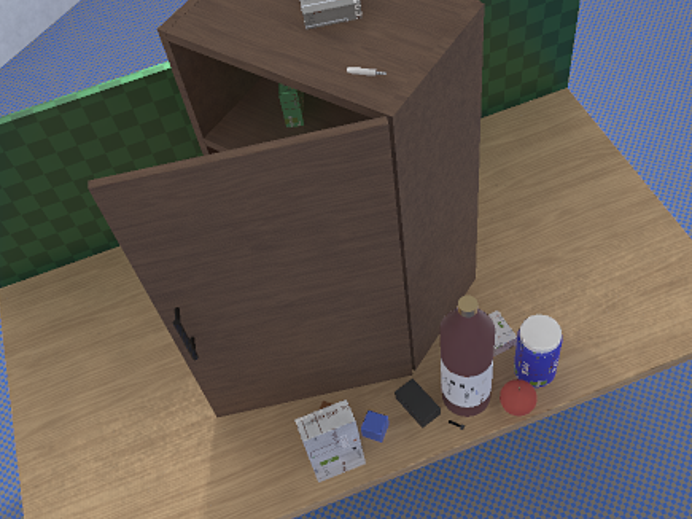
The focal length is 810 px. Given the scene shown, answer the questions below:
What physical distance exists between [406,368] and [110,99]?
0.744 metres

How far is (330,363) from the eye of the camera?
1.431 meters

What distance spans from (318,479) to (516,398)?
1.217ft

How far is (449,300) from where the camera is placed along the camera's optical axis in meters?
1.534

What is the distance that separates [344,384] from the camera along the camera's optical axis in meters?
1.502

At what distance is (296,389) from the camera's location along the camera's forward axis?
148.3 cm

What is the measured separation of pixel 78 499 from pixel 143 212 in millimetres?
685

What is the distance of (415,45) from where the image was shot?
3.495 ft

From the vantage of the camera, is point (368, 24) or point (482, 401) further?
point (482, 401)

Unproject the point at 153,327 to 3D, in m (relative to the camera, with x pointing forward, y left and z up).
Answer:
(1.652, 0.394, -0.139)

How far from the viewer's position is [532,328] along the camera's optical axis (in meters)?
1.394

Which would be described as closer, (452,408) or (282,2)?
(282,2)

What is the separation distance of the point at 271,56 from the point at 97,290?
840 mm

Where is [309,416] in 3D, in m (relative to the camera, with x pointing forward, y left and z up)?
(1.301, 0.059, -0.251)

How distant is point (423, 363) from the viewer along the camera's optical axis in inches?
60.49

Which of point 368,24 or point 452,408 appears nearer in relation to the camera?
point 368,24

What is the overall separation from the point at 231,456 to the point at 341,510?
0.834m

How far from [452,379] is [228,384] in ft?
1.282

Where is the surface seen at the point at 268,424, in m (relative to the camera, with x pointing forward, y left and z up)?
(1.499, 0.144, -0.305)

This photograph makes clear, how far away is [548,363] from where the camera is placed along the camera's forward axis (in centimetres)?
140.7

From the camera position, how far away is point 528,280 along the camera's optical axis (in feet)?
5.307
